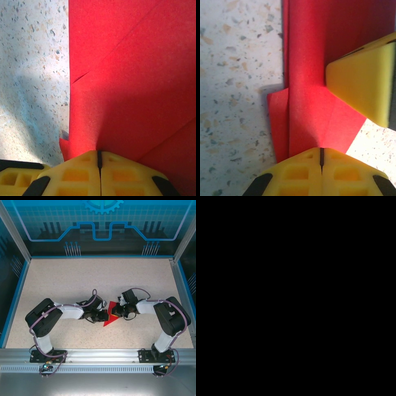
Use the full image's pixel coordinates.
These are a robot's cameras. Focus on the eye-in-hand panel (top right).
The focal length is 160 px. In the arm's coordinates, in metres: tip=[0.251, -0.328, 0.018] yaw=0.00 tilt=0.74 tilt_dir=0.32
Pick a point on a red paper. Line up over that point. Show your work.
Red paper: at (312, 82)
Where the gripper would land: (314, 150)
Gap right in the image ≈ -0.003 m
Gap up in the image ≈ 0.043 m
Image right, in the arm's axes = (cos(yaw), sin(yaw)) = (cos(0.00), sin(0.00)) = (1.000, 0.000)
Image up, in the arm's axes = (-sin(yaw), cos(yaw)) = (0.000, 1.000)
Move = gap right × image right + gap up × image up = -0.003 × (1.000, 0.000) + 0.043 × (0.000, 1.000) = (-0.003, 0.043) m
Target = tip + move = (0.251, -0.328) + (-0.003, 0.043) = (0.248, -0.285) m
Distance to move = √((-0.003)² + 0.043²) = 0.043 m
Lined up before the move (within 0.02 m)? 0.043 ≥ 0.02, so no
